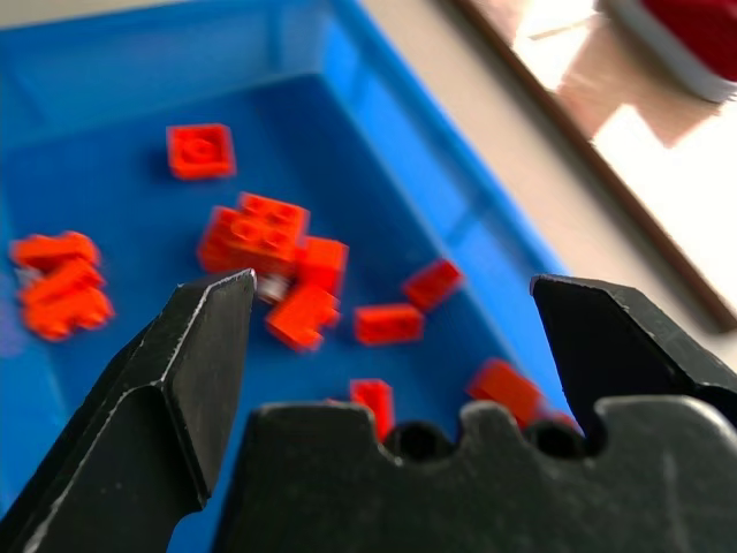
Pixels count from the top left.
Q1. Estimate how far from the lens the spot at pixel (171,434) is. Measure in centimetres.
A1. It's 6.3 cm away.

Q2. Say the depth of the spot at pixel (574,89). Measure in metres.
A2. The spot at pixel (574,89) sits about 0.309 m away.

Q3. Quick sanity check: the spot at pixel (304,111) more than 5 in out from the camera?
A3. yes

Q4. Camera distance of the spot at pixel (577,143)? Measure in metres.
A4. About 0.293 m.

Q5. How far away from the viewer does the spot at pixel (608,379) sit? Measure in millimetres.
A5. The spot at pixel (608,379) sits about 76 mm away.

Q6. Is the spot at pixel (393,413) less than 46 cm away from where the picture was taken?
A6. yes

